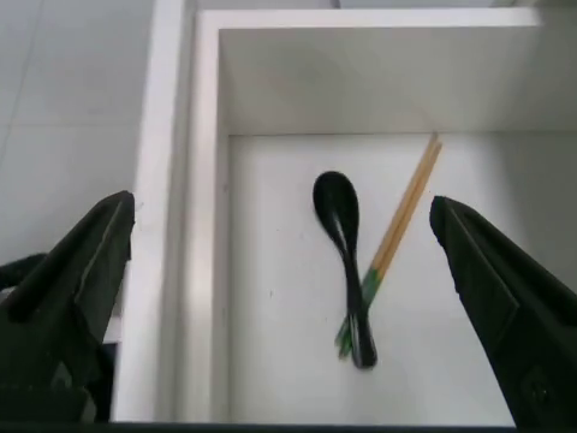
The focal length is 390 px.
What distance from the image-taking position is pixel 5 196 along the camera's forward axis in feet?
2.941

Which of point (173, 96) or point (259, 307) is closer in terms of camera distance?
point (173, 96)

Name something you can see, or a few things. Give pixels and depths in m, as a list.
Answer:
- spoon [345, 251]: 0.329 m

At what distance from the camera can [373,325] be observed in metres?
0.321

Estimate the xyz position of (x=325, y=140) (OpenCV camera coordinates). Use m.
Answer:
(0.035, -0.074, 0.387)

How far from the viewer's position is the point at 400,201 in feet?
1.195

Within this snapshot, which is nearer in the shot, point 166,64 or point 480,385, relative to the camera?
point 166,64

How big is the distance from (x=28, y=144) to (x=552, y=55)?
3.367ft

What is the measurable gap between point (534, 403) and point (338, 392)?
0.235 metres

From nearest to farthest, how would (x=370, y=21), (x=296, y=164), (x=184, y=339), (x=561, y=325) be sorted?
(x=561, y=325) < (x=184, y=339) < (x=370, y=21) < (x=296, y=164)

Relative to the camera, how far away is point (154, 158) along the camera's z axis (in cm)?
20.4

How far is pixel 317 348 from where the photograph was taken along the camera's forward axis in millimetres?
310

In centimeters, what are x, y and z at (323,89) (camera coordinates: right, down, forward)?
(3.0, -10.8, 33.8)

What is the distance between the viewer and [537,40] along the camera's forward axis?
299mm

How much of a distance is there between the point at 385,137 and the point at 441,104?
0.057 m

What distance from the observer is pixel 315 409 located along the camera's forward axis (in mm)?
293

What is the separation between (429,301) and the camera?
0.331m

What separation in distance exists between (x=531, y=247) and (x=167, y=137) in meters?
0.311
